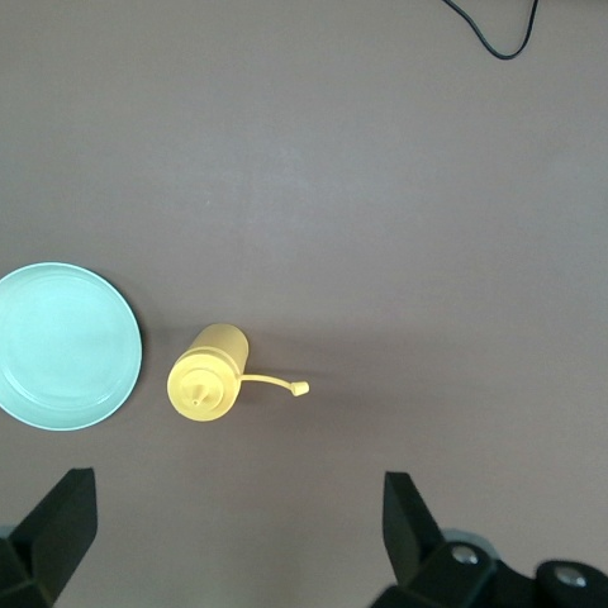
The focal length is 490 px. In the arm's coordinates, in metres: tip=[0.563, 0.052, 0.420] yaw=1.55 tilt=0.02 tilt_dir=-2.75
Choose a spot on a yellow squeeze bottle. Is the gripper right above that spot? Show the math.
Yellow squeeze bottle: at (207, 374)
Spot straight below the gripper: (267, 322)
Gap right in the image ≈ -0.049 m
Gap up in the image ≈ -0.022 m
Image right, in the arm's axes = (cos(yaw), sin(yaw)) = (cos(1.55), sin(1.55)) = (0.021, 1.000)
Image up, in the arm's axes = (-sin(yaw), cos(yaw)) = (-1.000, 0.021)
Move = gap right * image right + gap up * image up = -0.049 * (0.021, 1.000) + (-0.022) * (-1.000, 0.021) = (0.021, -0.049) m
New position = tip + move = (0.563, 0.052) + (0.021, -0.049) = (0.584, 0.003) m
Length of the move = sqrt(0.021^2 + (-0.049)^2) = 0.053 m
Lined up (within 0.02 m)? 0.053 >= 0.02, so no
